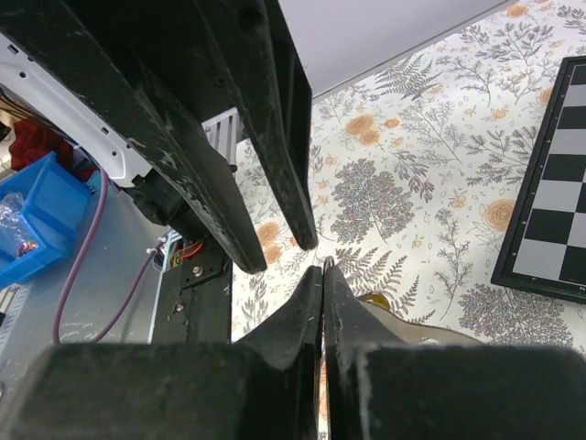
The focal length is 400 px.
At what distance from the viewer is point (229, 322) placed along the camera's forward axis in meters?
0.49

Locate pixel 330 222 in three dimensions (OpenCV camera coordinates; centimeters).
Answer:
(4.9, 0.3, 50.9)

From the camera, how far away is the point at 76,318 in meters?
0.66

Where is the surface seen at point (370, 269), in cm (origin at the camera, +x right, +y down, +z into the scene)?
(8.6, 5.4, 43.4)

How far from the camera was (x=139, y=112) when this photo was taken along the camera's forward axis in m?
0.13

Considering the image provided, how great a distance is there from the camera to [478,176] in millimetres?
436

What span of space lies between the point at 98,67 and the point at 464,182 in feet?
1.34

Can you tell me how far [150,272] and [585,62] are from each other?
64.9 centimetres

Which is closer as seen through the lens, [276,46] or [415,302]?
[276,46]

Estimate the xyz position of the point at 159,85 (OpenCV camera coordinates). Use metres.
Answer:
(-0.046, -0.046, 0.140)

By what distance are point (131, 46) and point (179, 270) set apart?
0.49 metres

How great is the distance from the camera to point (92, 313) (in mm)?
642

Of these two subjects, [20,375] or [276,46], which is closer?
[276,46]

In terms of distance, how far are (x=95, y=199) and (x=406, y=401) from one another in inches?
38.14

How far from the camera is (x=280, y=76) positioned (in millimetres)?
157

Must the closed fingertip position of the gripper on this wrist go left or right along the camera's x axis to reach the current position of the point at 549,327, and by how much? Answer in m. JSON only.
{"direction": "right", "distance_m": 0.201}

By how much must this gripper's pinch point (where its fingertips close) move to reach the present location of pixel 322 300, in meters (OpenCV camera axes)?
(-0.004, 0.002, -0.041)

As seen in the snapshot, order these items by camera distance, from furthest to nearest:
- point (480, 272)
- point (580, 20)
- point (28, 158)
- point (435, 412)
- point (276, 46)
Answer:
point (28, 158), point (580, 20), point (480, 272), point (276, 46), point (435, 412)

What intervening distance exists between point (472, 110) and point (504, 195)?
154mm

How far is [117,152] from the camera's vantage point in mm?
476

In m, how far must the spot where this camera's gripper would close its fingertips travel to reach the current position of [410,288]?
0.27

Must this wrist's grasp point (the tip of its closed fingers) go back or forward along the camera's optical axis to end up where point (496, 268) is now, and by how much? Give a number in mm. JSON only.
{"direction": "forward", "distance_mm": 192}

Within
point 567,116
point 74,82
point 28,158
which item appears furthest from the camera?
point 28,158

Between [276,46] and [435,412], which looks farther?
[276,46]

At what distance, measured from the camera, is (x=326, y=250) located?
18.99 inches

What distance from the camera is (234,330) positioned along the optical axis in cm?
47.8

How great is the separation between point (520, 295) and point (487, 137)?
21.5cm
